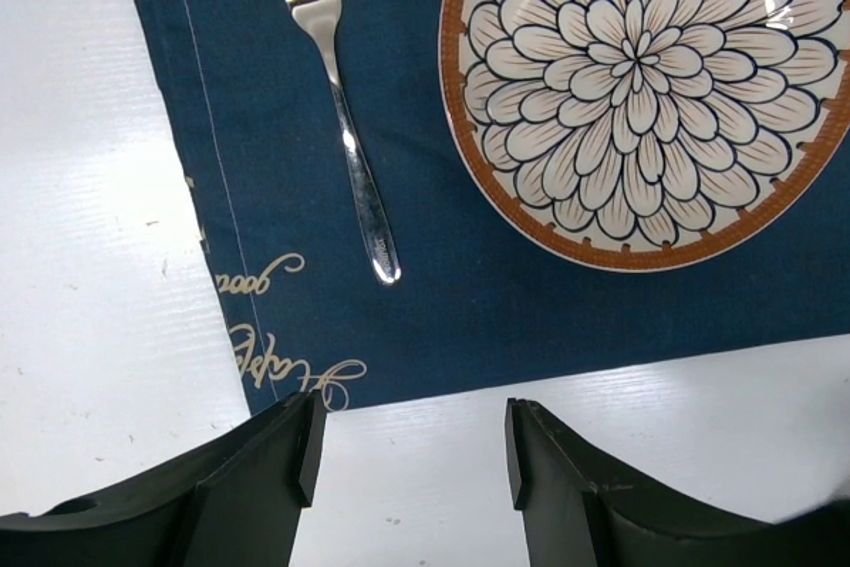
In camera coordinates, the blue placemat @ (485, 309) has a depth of 0.326 meters.
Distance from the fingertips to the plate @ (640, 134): 0.224 meters.
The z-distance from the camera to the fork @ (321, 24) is 0.274 meters.
